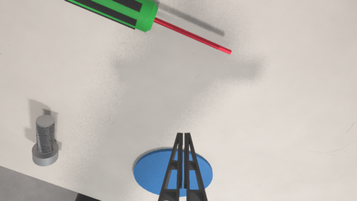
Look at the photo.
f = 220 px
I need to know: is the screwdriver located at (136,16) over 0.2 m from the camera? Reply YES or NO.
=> NO
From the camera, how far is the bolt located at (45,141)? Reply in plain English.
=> Approximately 0.222 m.
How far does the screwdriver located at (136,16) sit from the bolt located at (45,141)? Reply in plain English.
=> Looks like 0.163 m.
